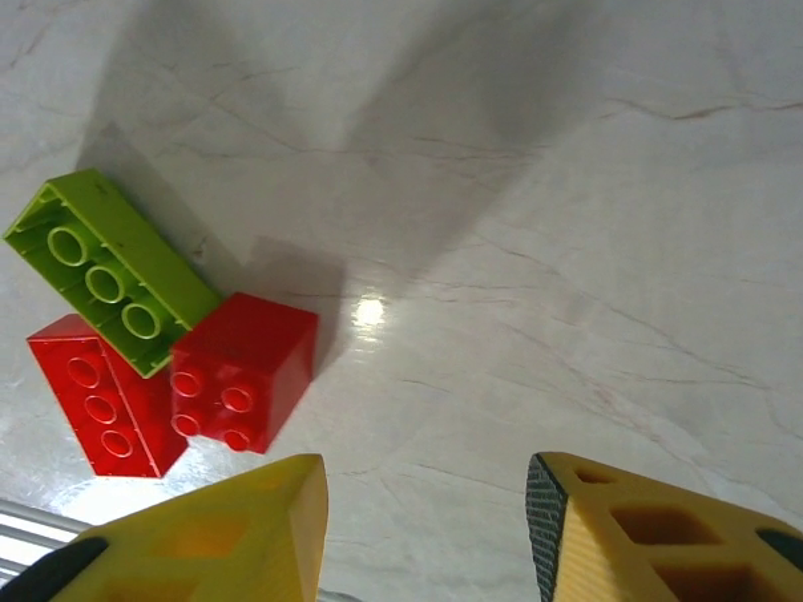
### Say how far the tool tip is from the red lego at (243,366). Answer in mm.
78 millimetres

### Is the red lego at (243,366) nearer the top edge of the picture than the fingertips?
yes

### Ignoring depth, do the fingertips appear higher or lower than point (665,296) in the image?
lower

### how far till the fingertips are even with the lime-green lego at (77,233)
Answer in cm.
8.3 centimetres

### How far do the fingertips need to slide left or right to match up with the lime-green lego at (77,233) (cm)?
left 10.8 centimetres

